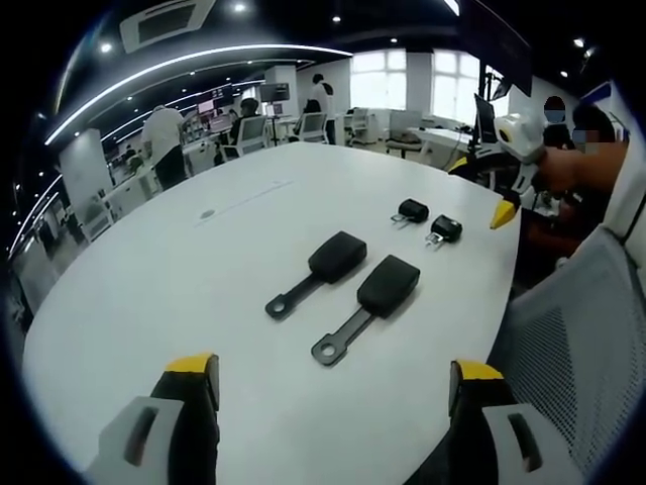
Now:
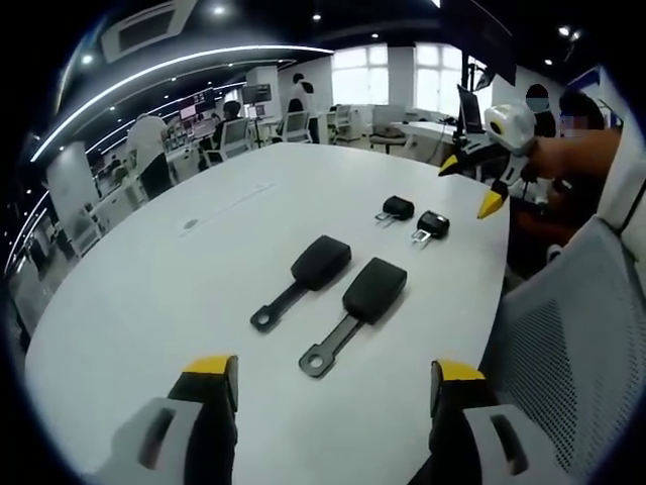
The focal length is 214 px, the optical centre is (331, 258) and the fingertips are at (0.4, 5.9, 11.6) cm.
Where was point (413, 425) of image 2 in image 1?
[422, 419]
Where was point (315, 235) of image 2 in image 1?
[333, 231]
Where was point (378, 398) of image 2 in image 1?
[388, 389]
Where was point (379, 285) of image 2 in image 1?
[393, 281]
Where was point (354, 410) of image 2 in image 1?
[364, 400]
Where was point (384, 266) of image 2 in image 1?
[398, 263]
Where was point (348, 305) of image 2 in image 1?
[362, 299]
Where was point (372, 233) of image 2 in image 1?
[388, 233]
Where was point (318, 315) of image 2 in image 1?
[332, 306]
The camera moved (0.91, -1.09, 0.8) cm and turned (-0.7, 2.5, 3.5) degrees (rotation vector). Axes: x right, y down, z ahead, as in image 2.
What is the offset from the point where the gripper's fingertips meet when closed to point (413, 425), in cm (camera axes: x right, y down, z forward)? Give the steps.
Match in image 1: (422, 419)
Lens distortion: too large to triangulate
Depth by eye: about 13.5 cm
Right of the camera: about 7.2 cm
Down from the camera: about 14.8 cm
From the fingertips = (right, down, depth) - fingertips = (7.2, 14.8, 13.5) - (0.4, 5.9, 11.6) = (6.8, 8.9, 1.9) cm
If I closed now, would that point be between the fingertips? no
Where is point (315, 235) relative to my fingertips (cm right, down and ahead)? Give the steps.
Match in image 1: (333, 231)
Lens distortion: small
Without the rotation = (333, 231) rotated by (0.7, -2.5, -3.5) degrees = (322, 229)
Shift in x = 322 - 315 = 7 px, too small to triangulate
Depth by eye: about 34.9 cm
Right of the camera = (x - centre x) * depth / focal length = (315 - 331) * 34.9 / 214 = -2.6 cm
Down from the camera = (y - centre y) * depth / focal length = (235 - 258) * 34.9 / 214 = -3.8 cm
From the fingertips = (right, down, depth) - fingertips = (-2.6, -3.8, 34.9) - (0.4, 5.9, 11.6) = (-3.0, -9.7, 23.3) cm
If I closed now, would that point be between the fingertips? no
